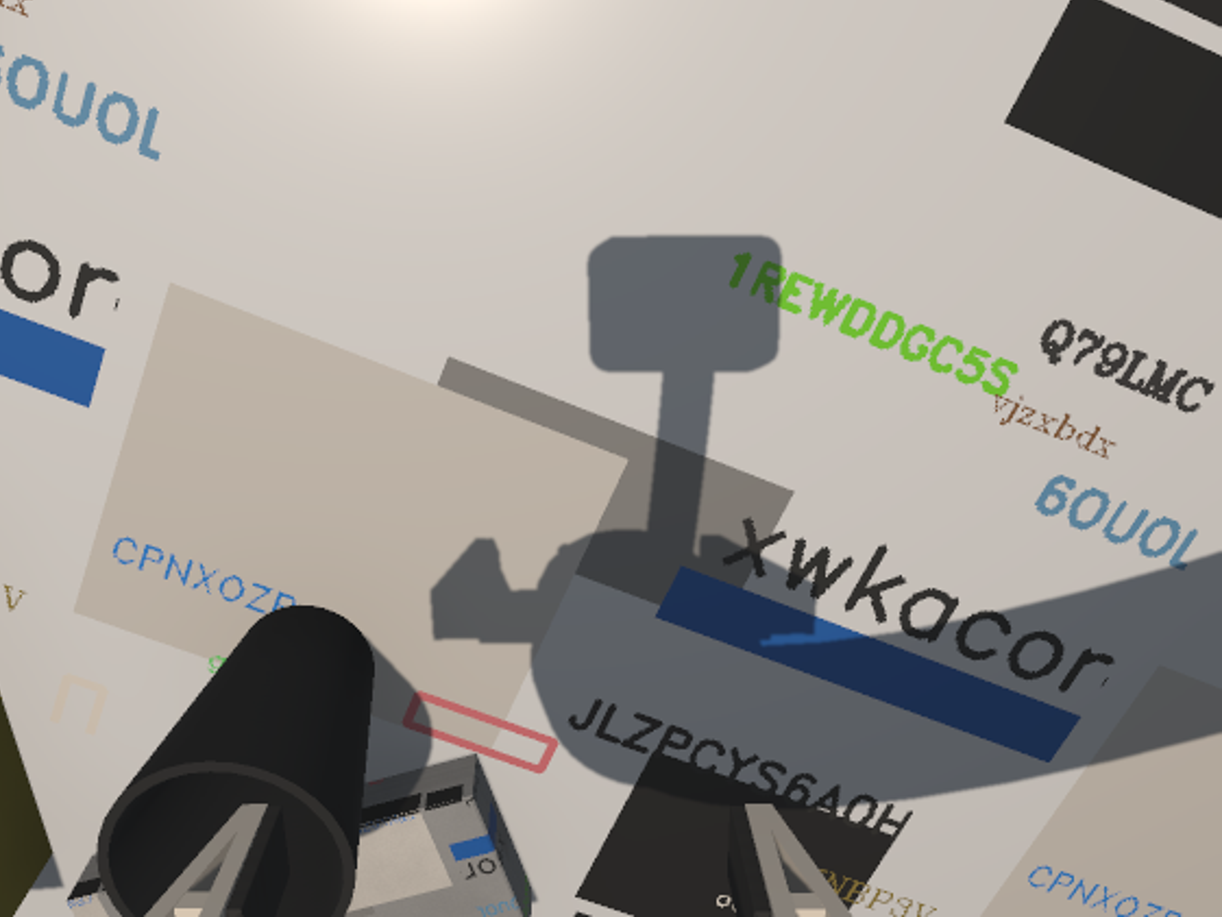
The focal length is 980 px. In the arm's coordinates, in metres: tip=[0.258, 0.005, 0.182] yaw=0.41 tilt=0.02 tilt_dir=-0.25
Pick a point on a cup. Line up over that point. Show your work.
Cup: at (271, 732)
Where the gripper would land: (526, 410)
Offset right in the image ≈ -0.068 m
Offset up in the image ≈ -0.061 m
Image right, in the arm's axes = (cos(yaw), sin(yaw)) = (cos(0.41), sin(0.41)) = (0.917, 0.399)
Image up, in the arm's axes = (-sin(yaw), cos(yaw)) = (-0.399, 0.917)
Move = offset right × image right + offset up × image up = -0.068 × (0.917, 0.399) + (-0.061) × (-0.399, 0.917) = (-0.038, -0.083) m
Target = tip + move = (0.258, 0.005) + (-0.038, -0.083) = (0.220, -0.078) m
Length of the move = √((-0.038)² + (-0.083)²) = 0.091 m
Lined up before the move (within 0.02 m)? 0.091 ≥ 0.02, so no
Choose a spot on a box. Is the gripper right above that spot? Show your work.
Box: at (412, 850)
Where the gripper would land: (526, 410)
Offset right in the image ≈ -0.043 m
Offset up in the image ≈ -0.150 m
Image right, in the arm's axes = (cos(yaw), sin(yaw)) = (cos(0.41), sin(0.41)) = (0.917, 0.399)
Image up, in the arm's axes = (-sin(yaw), cos(yaw)) = (-0.399, 0.917)
Move = offset right × image right + offset up × image up = -0.043 × (0.917, 0.399) + (-0.150) × (-0.399, 0.917) = (0.020, -0.155) m
Target = tip + move = (0.258, 0.005) + (0.020, -0.155) = (0.278, -0.150) m
Length of the move = √(0.020² + (-0.155)²) = 0.156 m
Lined up (within 0.02 m)? 0.156 ≥ 0.02, so no
